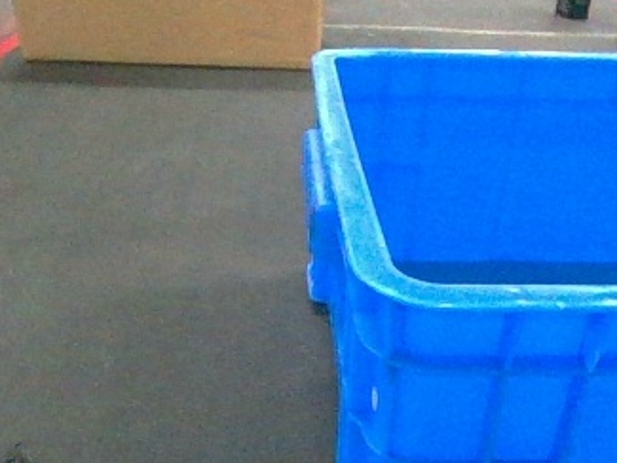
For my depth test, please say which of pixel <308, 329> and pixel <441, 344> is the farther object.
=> Pixel <308, 329> sits farther back.
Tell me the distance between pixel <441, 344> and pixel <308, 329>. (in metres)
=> About 0.276 meters apart.
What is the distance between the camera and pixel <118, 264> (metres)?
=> The camera is 0.604 meters from pixel <118, 264>.
